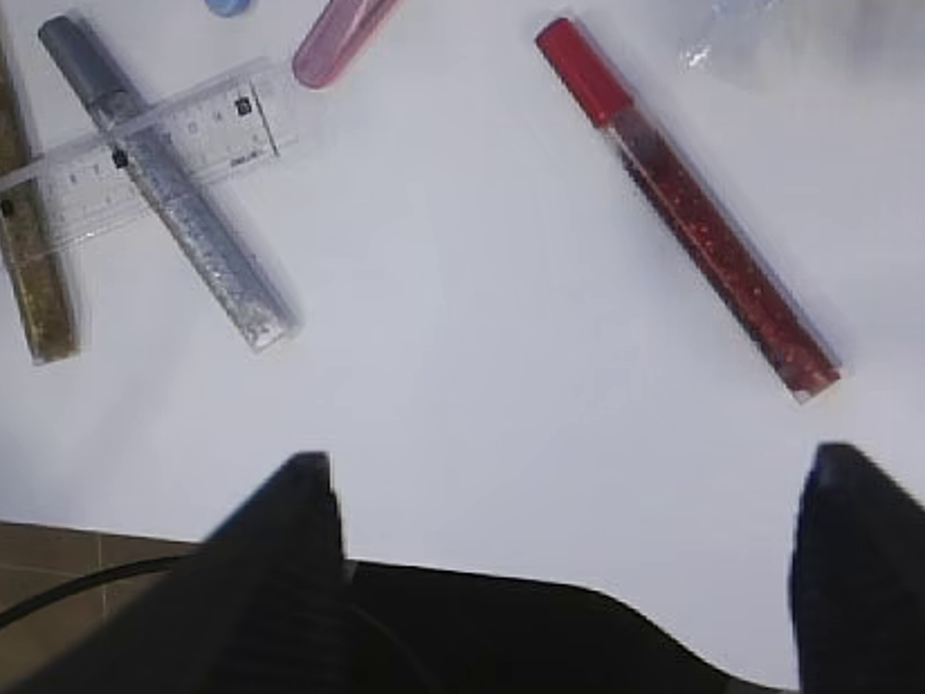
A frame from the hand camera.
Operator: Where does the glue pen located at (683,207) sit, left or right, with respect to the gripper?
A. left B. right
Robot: B.
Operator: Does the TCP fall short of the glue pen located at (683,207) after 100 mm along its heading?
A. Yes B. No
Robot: A.
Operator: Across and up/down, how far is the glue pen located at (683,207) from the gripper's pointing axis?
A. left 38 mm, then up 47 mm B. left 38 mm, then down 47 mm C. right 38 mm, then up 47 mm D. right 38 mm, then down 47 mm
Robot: D.
